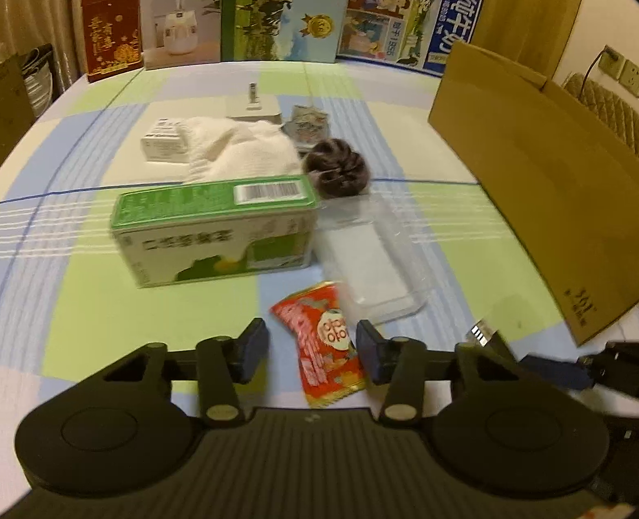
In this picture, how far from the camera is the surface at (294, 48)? The surface at (294, 48) is at a depth of 423 mm.
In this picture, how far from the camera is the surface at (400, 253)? The surface at (400, 253) is at a depth of 222 mm.
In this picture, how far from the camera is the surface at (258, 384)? The surface at (258, 384) is at a depth of 150 mm.
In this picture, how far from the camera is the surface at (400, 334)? The surface at (400, 334) is at a depth of 180 mm.
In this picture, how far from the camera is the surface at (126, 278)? The surface at (126, 278) is at a depth of 173 mm.
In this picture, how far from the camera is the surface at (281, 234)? The surface at (281, 234) is at a depth of 170 mm.
